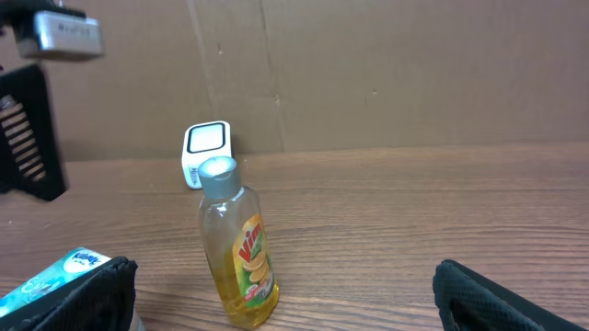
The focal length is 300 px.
<question>If I tell a helper to swap the teal packet at 83,258 with the bottle at 230,216, in which direction would they carry the teal packet at 83,258 across the image, left or right?
A) right
B) left</question>
<answer>A) right</answer>
<question>Would the NumPy slice img[:, :img.shape[1] // 2] include the teal packet at 83,258?
A) no
B) yes</question>
<answer>B) yes</answer>
<question>Fill the blank with left or right so the sentence is correct for the camera view: 'The gripper is not to the ___ of the bottle at 230,216.'
A) right
B) left</question>
<answer>B) left</answer>
